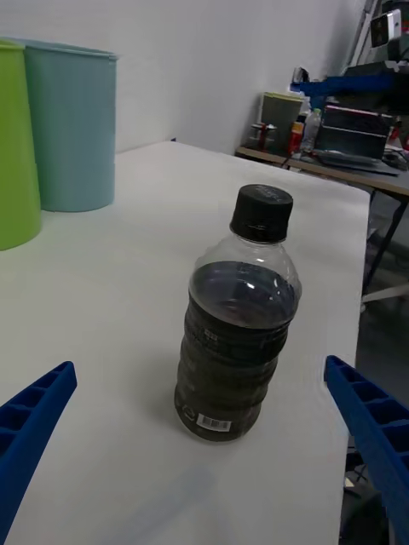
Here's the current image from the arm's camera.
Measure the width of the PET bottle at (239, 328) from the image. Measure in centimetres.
6.3 centimetres.
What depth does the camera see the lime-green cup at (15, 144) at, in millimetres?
385 millimetres.
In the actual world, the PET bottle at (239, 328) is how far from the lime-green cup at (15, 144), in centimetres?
35.8 centimetres.
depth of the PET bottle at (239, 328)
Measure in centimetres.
18.6 centimetres.
